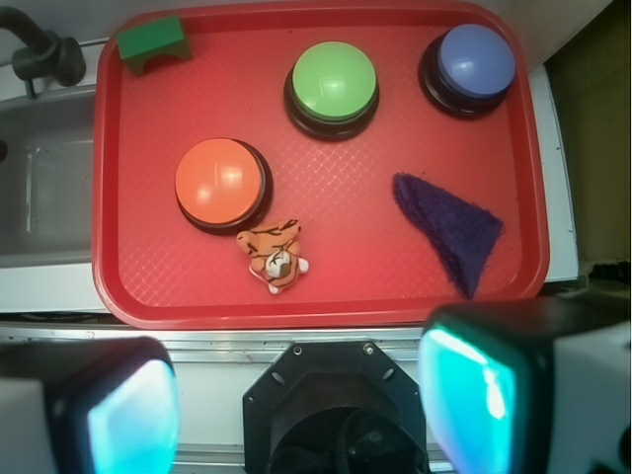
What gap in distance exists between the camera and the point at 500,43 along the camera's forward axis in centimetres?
28.8

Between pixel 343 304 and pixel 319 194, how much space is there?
0.342ft

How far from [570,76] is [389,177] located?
21.3cm

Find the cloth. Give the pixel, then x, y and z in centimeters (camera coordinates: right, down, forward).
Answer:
(449, 227), at (13.6, -1.3, 29.2)

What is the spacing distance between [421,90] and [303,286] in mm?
226

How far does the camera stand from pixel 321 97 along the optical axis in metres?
0.283

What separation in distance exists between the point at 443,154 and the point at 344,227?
0.122 metres

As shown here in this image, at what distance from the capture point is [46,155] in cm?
31.7

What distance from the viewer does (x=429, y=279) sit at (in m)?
0.301

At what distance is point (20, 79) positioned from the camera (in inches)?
12.63

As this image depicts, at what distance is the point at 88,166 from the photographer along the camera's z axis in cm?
31.7

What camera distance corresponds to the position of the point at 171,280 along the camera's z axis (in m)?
0.300

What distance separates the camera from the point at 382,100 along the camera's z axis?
316 millimetres

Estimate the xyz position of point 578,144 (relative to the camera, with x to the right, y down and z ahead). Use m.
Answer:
(0.277, -0.097, 0.300)

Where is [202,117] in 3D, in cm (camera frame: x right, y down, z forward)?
(-9.4, -12.1, 31.2)
